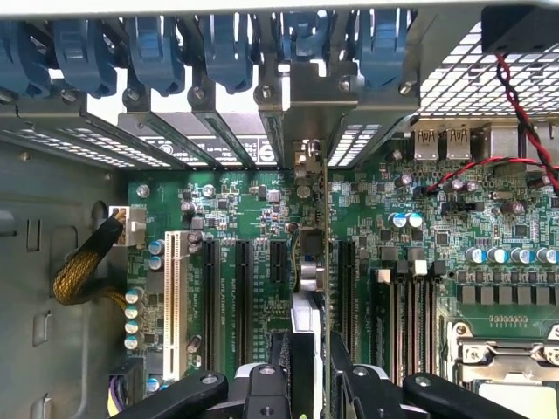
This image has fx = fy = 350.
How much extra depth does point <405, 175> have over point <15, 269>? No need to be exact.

around 6 cm

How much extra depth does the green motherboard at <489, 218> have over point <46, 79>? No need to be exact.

around 10 cm

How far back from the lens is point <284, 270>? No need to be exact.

around 21 cm

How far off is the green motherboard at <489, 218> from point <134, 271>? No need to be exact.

around 22 cm

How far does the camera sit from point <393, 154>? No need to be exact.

around 20 cm

